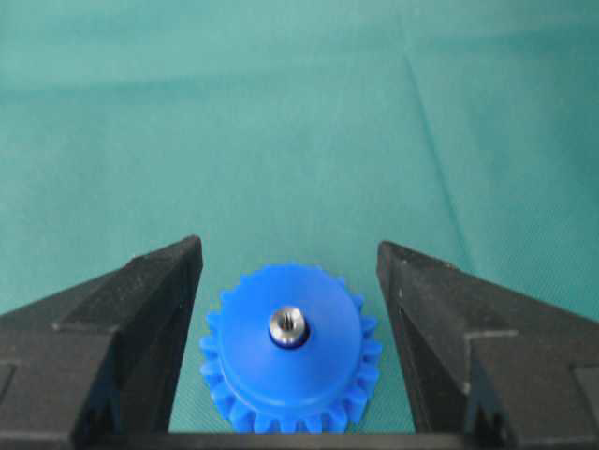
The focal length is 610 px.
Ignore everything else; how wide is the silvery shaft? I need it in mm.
13 mm.

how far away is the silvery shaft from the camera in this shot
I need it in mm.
200 mm.

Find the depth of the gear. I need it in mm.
194 mm.

